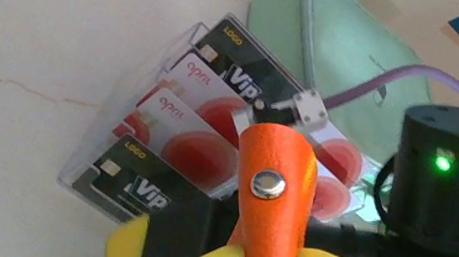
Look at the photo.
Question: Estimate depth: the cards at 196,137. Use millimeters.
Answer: Around 329 mm.

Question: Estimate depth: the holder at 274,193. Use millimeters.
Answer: Around 90 mm.

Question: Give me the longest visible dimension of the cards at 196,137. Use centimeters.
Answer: It comes to about 8.1 cm.

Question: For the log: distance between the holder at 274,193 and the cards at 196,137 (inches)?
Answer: That's roughly 9.6 in.

